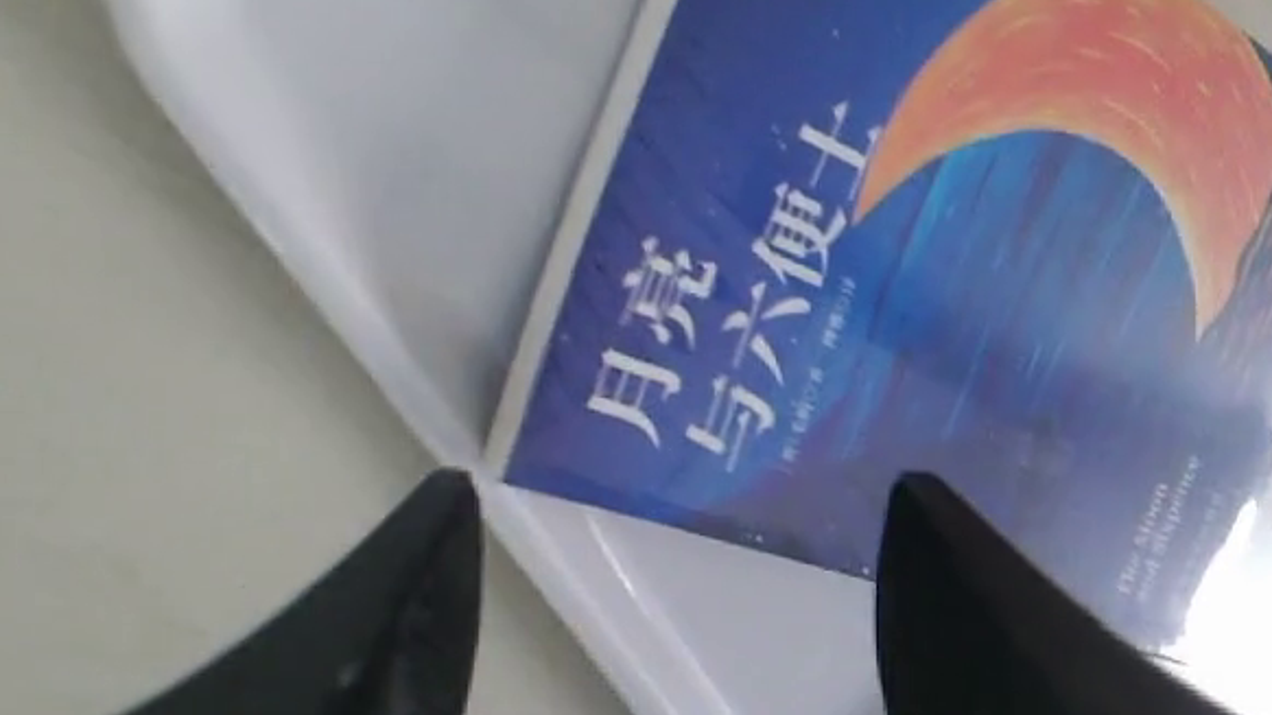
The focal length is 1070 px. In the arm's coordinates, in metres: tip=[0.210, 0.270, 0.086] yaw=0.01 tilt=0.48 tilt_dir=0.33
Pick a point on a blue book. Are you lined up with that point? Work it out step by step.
Blue book: pixel (949, 197)
Spot straight below the gripper: (483, 354)
Gap right in the image ~ 0.100 m
Gap up in the image ~ 0.023 m
Image right, in the arm's axes = (cos(yaw), sin(yaw)) = (cos(0.01), sin(0.01)) = (1.000, 0.010)
Image up, in the arm's axes = (-sin(yaw), cos(yaw)) = (-0.010, 1.000)
Move = gap right * image right + gap up * image up = 0.100 * (1.000, 0.010) + 0.023 * (-0.010, 1.000) = (0.100, 0.024) m
New position = tip + move = (0.210, 0.270) + (0.100, 0.024) = (0.310, 0.294) m
Distance to move = sqrt(0.100**2 + 0.024**2) = 0.103 m
Lined up (within 0.02 m)? 0.103 >= 0.02, so no
